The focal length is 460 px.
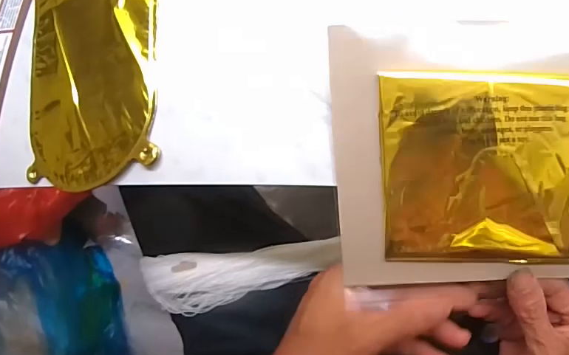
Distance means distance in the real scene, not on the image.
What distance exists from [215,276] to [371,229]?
227mm

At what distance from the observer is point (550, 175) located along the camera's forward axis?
0.23 meters

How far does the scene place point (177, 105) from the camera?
1.003 feet

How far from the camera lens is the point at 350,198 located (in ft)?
0.90

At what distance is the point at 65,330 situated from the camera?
30.08 inches

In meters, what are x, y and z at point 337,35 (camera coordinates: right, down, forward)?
(0.030, -0.087, 0.268)

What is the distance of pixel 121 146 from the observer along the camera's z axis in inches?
11.94

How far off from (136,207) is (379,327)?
0.33 metres

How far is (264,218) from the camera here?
496mm

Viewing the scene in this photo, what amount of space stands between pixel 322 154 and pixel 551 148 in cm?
13.9

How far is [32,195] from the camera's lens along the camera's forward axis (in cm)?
76.9

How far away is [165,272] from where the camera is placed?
1.493 feet

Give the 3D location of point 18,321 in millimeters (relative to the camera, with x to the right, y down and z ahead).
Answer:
(-550, 268, 778)

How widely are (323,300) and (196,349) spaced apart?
27.1 cm

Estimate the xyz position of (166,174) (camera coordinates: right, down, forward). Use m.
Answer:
(-0.080, -0.003, 0.302)

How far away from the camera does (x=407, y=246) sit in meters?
0.27
